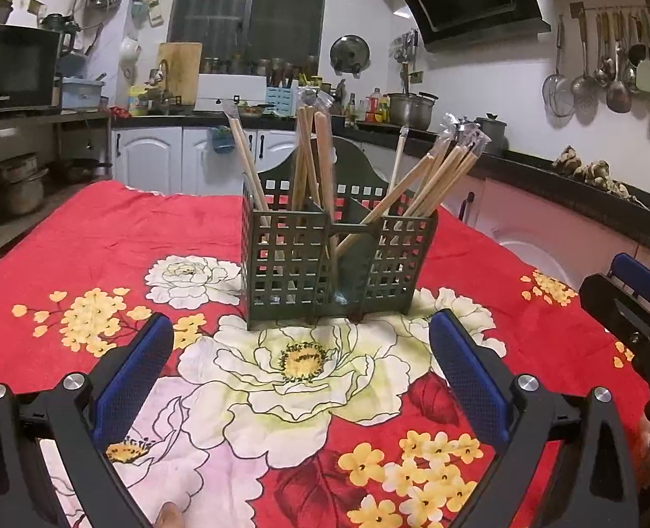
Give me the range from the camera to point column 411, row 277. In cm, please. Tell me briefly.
Point column 411, row 277 is at a depth of 31.4 cm.
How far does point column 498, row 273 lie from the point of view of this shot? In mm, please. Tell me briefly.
The camera sees point column 498, row 273 at a depth of 415 mm.
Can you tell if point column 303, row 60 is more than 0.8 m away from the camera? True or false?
True
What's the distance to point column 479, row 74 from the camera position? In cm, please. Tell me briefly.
Point column 479, row 74 sits 118.3 cm from the camera.
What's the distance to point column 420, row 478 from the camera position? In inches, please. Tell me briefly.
In this image, the depth of point column 420, row 478 is roughly 5.9 in.
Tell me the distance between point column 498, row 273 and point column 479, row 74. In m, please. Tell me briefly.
The Euclidean distance from point column 498, row 273 to point column 479, row 74 measures 1.297 m.
